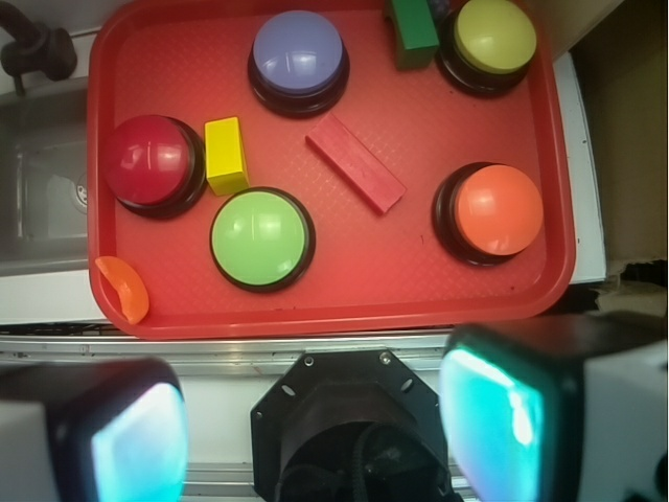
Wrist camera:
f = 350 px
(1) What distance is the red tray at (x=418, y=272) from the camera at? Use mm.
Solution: roughly 291 mm
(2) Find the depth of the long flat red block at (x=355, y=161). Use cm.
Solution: roughly 27.7 cm
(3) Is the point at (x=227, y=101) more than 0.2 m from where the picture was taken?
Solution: yes
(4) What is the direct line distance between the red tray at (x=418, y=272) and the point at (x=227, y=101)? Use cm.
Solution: roughly 22.1 cm
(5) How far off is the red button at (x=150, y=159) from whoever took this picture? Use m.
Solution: roughly 0.260 m
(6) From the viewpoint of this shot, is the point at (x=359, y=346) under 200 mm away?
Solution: no
